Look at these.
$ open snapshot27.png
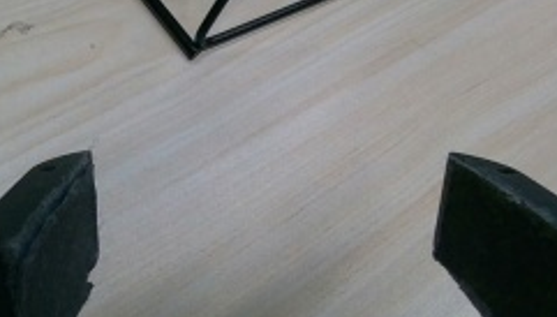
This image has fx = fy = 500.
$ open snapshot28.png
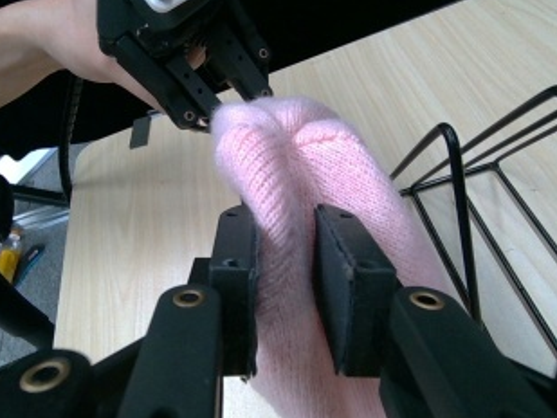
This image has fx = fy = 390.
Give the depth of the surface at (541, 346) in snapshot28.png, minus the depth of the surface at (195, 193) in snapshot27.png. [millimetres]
93
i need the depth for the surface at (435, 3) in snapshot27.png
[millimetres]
226
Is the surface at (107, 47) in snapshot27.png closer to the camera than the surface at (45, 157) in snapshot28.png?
Yes
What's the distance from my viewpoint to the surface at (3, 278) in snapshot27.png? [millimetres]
63
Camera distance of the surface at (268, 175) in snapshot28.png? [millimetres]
117
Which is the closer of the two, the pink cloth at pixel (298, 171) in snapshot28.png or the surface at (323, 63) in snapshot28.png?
pink cloth at pixel (298, 171) in snapshot28.png
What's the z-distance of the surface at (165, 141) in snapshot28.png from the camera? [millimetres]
418
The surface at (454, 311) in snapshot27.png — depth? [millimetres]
155
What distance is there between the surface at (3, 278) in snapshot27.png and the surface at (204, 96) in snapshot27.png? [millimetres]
112
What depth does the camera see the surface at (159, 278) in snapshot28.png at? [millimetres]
329
